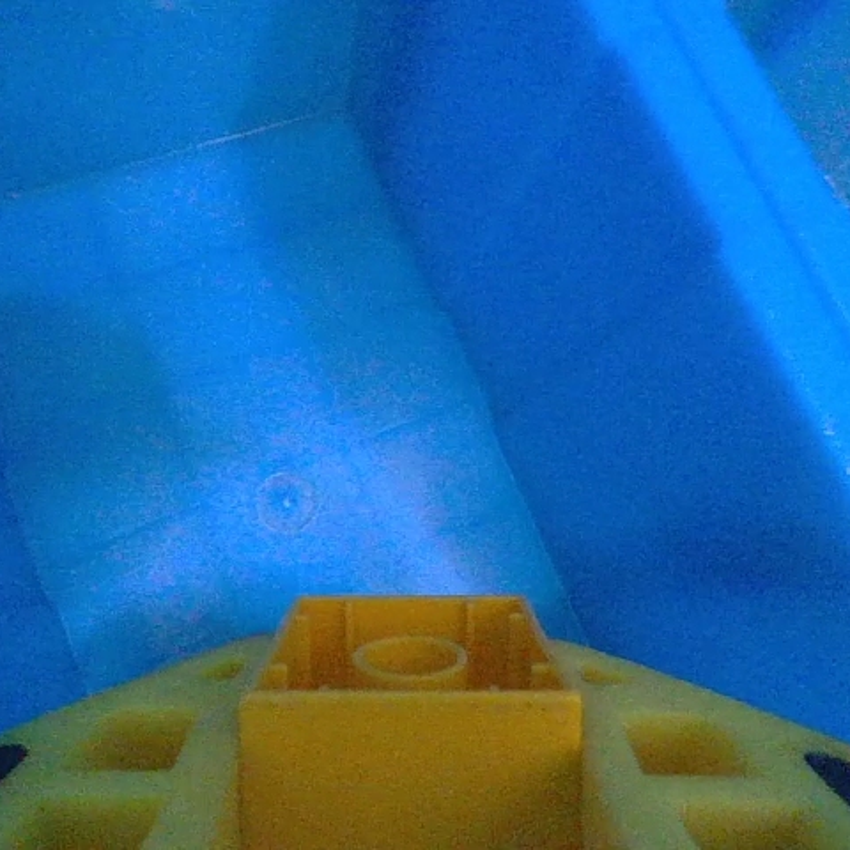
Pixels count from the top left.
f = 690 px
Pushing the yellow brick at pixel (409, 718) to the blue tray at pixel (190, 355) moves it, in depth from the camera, farther
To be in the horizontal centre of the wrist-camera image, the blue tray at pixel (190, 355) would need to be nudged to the right.
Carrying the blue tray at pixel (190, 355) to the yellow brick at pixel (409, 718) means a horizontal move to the right in the frame.
